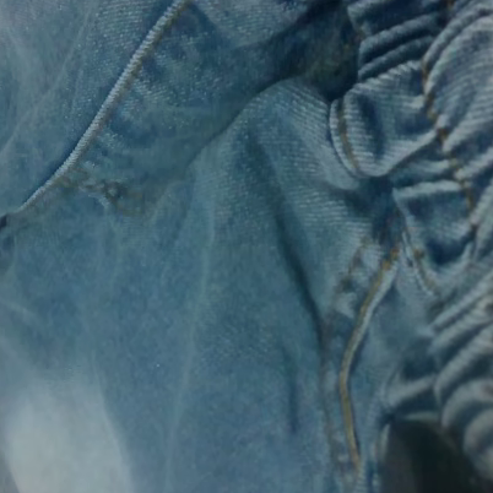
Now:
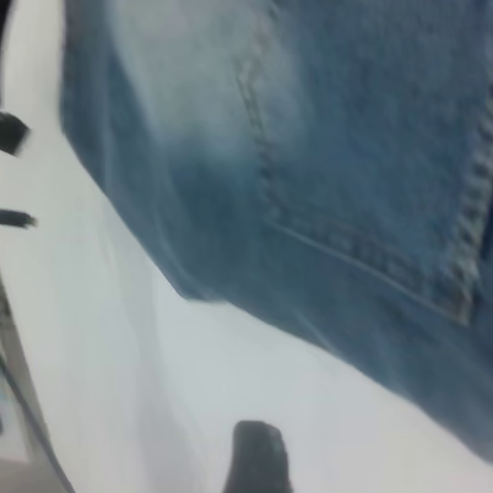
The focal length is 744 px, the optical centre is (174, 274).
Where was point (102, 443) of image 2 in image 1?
out of view
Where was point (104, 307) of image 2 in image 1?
out of view
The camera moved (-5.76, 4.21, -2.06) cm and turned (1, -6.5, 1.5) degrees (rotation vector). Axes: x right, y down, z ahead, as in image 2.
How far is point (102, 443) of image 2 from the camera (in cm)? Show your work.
Match in image 1: out of view, so can't triangulate
Depth by eye ≈ 74.6 cm
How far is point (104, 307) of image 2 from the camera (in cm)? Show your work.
Match in image 1: out of view, so can't triangulate
Depth by eye ≈ 62.6 cm
